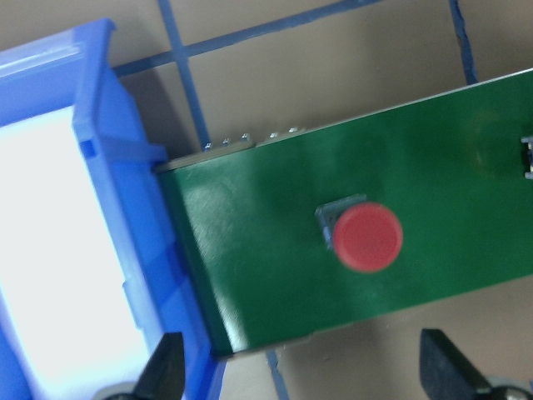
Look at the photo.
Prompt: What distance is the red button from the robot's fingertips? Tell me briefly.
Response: Distance from the claw tips to the red button is estimated at 98 mm.

